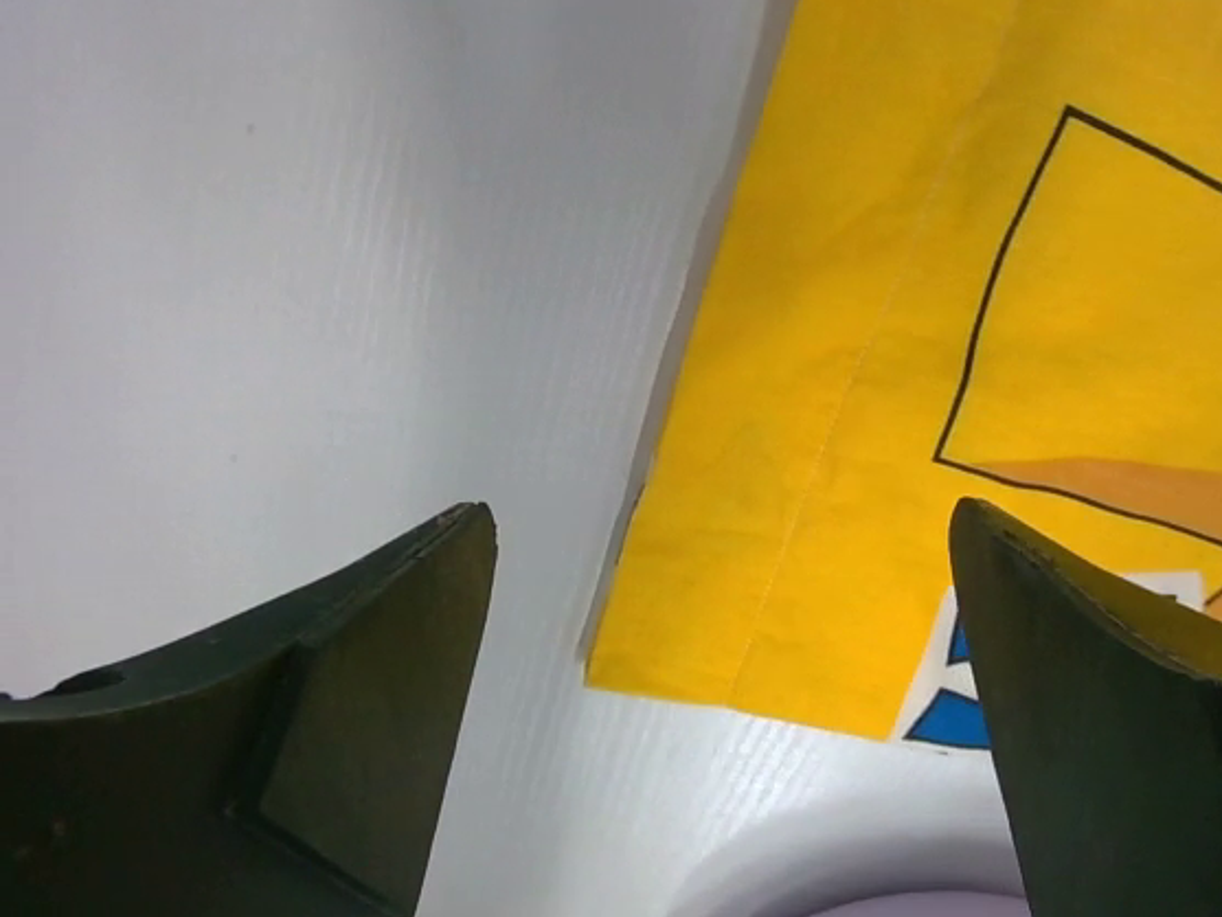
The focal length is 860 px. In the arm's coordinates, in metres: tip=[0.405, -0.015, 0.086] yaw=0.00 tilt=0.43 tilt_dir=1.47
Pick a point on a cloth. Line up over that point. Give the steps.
Cloth: at (1060, 257)
Going straight down, the gripper lands at: (709, 374)
Error right in the picture ~ 0.081 m
Error up in the picture ~ 0.028 m
Picture right, in the arm's axes = (cos(yaw), sin(yaw)) = (cos(0.00), sin(0.00)) = (1.000, 0.000)
Picture up, in the arm's axes = (-sin(yaw), cos(yaw)) = (0.000, 1.000)
Move = error right * picture right + error up * picture up = 0.081 * (1.000, 0.000) + 0.028 * (0.000, 1.000) = (0.081, 0.028) m
Target = tip + move = (0.405, -0.015) + (0.081, 0.028) = (0.486, 0.013) m
Length of the move = sqrt(0.081**2 + 0.028**2) = 0.086 m
Lined up before the move (within 0.02 m)? 0.086 >= 0.02, so no
